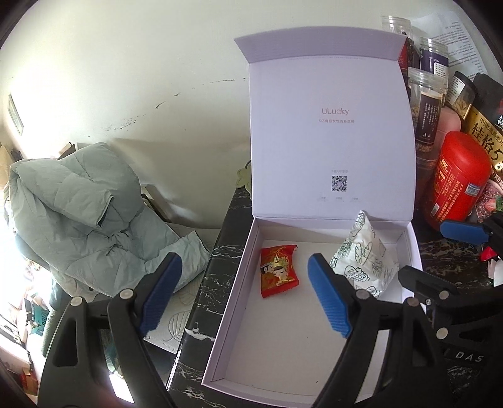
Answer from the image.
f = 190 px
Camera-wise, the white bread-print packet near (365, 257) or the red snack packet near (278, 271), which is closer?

white bread-print packet

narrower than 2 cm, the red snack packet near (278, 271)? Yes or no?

no

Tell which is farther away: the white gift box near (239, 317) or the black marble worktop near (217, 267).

black marble worktop

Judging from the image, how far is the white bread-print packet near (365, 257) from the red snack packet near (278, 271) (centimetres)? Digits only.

10.6

